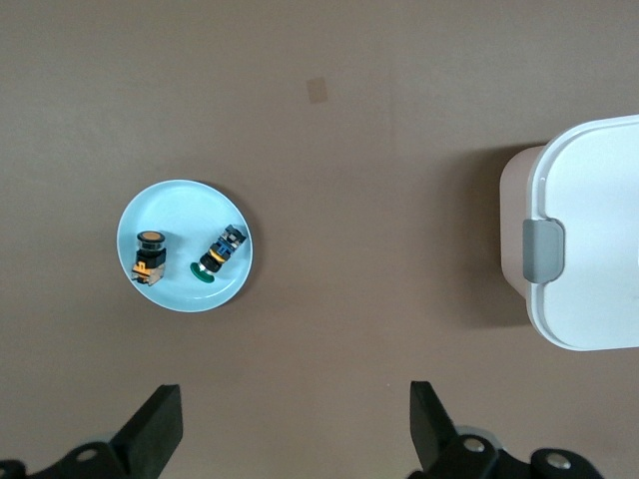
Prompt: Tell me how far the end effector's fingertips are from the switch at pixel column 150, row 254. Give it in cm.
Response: 41.2 cm

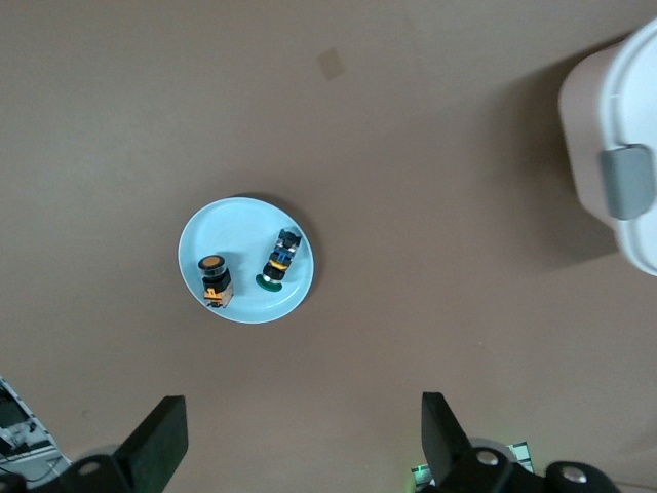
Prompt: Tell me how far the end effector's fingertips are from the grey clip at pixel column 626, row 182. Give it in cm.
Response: 33.4 cm

